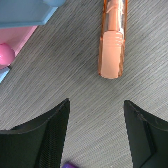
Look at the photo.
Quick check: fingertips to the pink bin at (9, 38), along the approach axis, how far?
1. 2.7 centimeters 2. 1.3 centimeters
1. 2.7 centimeters
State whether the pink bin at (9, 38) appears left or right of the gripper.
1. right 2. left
2. left
